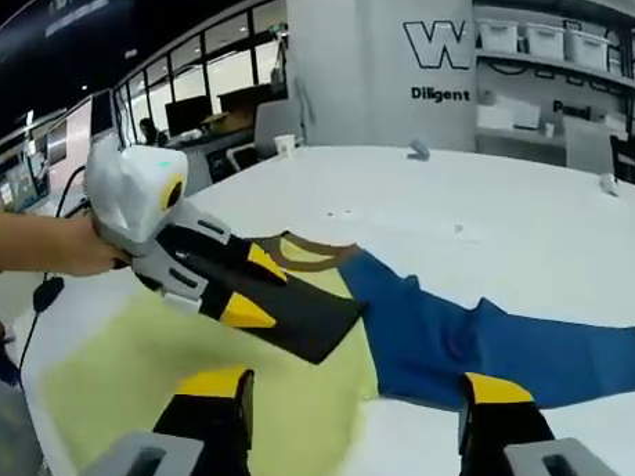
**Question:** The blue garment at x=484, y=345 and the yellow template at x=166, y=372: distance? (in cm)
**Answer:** 32.1 centimetres

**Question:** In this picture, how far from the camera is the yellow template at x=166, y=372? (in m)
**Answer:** 0.256 metres

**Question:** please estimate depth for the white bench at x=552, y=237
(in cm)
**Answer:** 37.2 centimetres

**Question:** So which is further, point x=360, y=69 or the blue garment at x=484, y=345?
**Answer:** point x=360, y=69

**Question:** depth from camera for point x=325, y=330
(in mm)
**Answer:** 289 millimetres

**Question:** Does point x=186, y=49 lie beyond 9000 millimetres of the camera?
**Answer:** no

